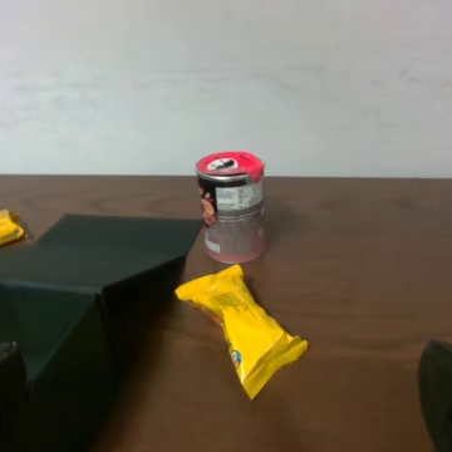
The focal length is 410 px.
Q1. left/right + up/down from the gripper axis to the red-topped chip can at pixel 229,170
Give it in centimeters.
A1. 1.1 to the right, then 4.6 down

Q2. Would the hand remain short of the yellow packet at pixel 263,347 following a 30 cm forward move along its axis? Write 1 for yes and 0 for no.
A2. 0

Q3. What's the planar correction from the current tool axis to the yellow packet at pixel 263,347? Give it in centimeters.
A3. 3.3 to the right, then 13.2 down

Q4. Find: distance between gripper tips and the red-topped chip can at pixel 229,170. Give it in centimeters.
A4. 31.7

